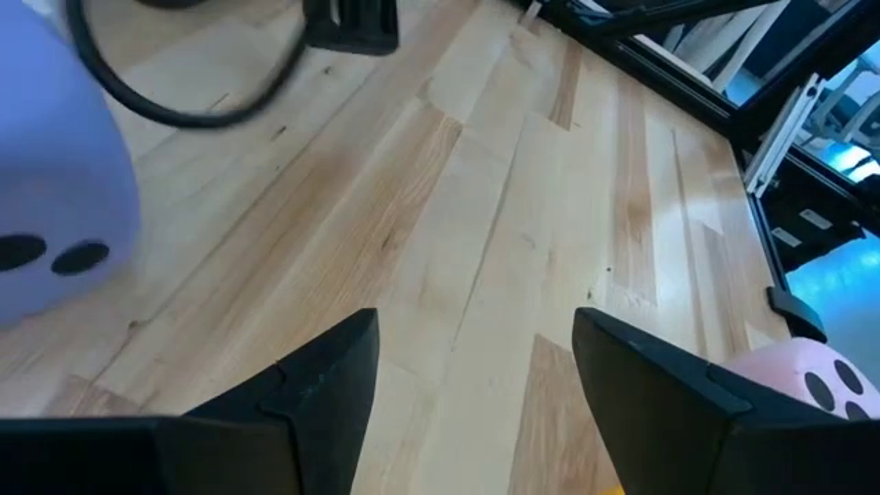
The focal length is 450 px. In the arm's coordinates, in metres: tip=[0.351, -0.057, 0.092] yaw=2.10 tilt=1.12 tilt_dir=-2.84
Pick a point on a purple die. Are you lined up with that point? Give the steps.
Purple die: pixel (57, 206)
Going straight down, the gripper lands at: (365, 449)
Error right in the image ≈ -0.119 m
Error up in the image ≈ 0.042 m
Image right, in the arm's axes = (cos(yaw), sin(yaw)) = (cos(2.10), sin(2.10)) = (-0.505, 0.863)
Image up, in the arm's axes = (-sin(yaw), cos(yaw)) = (-0.863, -0.505)
Move = error right × image right + error up × image up = -0.119 × (-0.505, 0.863) + 0.042 × (-0.863, -0.505) = (0.024, -0.124) m
New position = tip + move = (0.351, -0.057) + (0.024, -0.124) = (0.375, -0.181) m
Length of the move = √(0.024² + (-0.124)²) = 0.126 m
Lined up (within 0.02 m)? 0.126 ≥ 0.02, so no
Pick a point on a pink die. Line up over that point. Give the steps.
Pink die: pixel (811, 378)
Going straight down, the gripper lands at: (365, 449)
Error right in the image ≈ 0.174 m
Error up in the image ≈ 0.029 m
Image right, in the arm's axes = (cos(yaw), sin(yaw)) = (cos(2.10), sin(2.10)) = (-0.505, 0.863)
Image up, in the arm's axes = (-sin(yaw), cos(yaw)) = (-0.863, -0.505)
Move = error right × image right + error up × image up = 0.174 × (-0.505, 0.863) + 0.029 × (-0.863, -0.505) = (-0.113, 0.136) m
New position = tip + move = (0.351, -0.057) + (-0.113, 0.136) = (0.238, 0.079) m
Length of the move = √((-0.113)² + 0.136²) = 0.177 m
Lined up before the move (within 0.02 m)? 0.177 ≥ 0.02, so no
